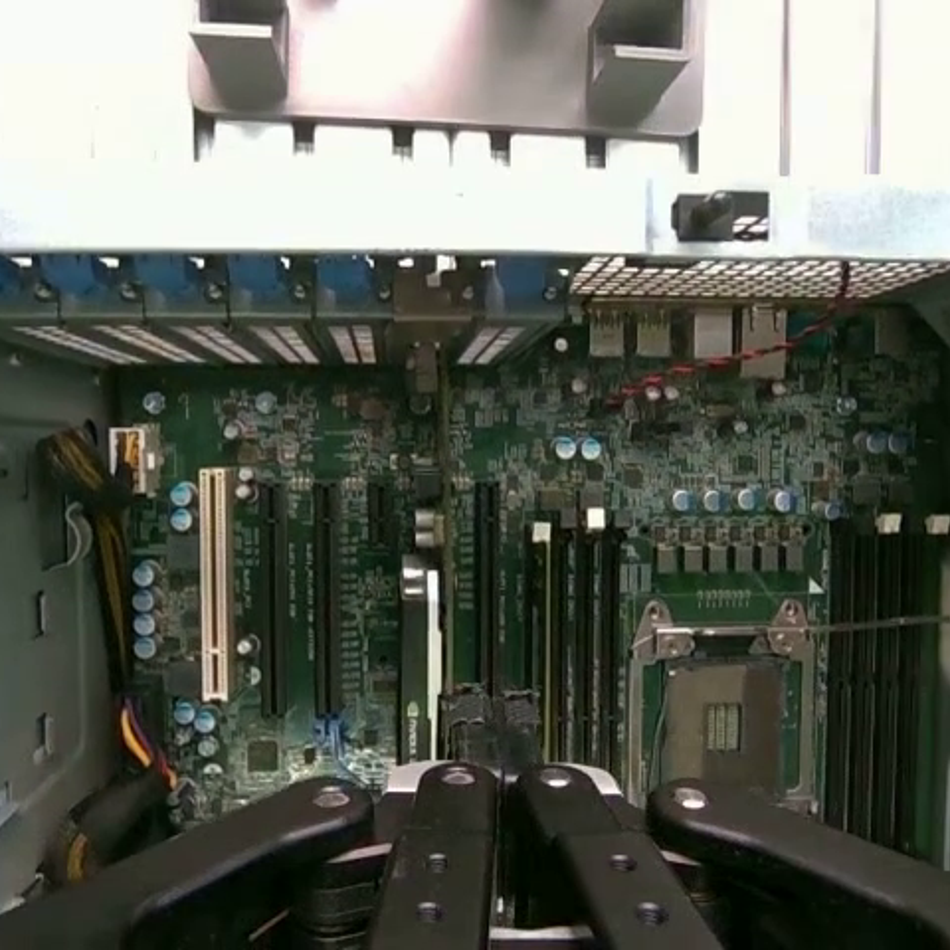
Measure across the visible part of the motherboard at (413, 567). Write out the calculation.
True span ≈ 27.3 cm
Opposite edges: (132, 574), (831, 558)
Span in the image = sqrt((831 - 132)^2 + (574 - 558)^2) = 699 px
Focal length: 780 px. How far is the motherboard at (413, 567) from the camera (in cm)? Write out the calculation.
Distance from the camera = focal length * true span / span in the image = 780 * 27.3 / 699 = 30.5 cm
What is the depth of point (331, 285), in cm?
18.1
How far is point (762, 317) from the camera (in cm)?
27.7
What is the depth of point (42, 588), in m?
0.240
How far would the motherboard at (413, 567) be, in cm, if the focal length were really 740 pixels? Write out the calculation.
Distance from the camera = focal length * true span / span in the image = 740 * 27.3 / 699 = 28.9 cm
